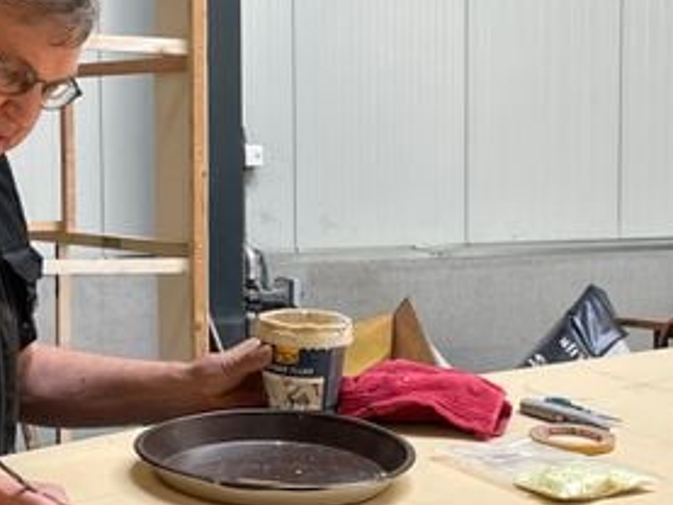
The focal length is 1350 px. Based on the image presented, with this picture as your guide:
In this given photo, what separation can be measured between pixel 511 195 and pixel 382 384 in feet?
14.0

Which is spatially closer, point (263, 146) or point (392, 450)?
point (392, 450)

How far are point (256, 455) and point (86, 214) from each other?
332 centimetres

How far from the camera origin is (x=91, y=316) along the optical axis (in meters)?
4.80

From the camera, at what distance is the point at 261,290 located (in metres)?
5.00

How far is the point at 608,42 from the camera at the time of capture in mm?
6298

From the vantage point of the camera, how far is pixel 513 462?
168 cm

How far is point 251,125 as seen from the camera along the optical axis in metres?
5.39

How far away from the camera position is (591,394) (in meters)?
2.08

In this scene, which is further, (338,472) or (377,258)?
(377,258)

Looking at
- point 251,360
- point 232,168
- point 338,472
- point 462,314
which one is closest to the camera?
point 338,472

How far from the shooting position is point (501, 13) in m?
5.96

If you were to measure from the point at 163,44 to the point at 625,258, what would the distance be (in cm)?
352

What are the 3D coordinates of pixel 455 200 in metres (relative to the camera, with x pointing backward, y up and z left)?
(-5.91, 0.23, -0.52)

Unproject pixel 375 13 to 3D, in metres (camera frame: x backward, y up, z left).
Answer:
(-5.64, 0.99, -0.16)

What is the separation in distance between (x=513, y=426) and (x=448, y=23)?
4.15m

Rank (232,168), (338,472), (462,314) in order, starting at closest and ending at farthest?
1. (338,472)
2. (232,168)
3. (462,314)

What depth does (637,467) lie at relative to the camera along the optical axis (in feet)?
5.55

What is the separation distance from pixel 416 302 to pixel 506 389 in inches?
140

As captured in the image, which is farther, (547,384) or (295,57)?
(295,57)

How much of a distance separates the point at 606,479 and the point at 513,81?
15.1 ft

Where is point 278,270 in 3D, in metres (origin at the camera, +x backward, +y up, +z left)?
(-5.36, -0.07, 0.23)

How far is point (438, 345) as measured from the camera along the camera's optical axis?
18.6ft
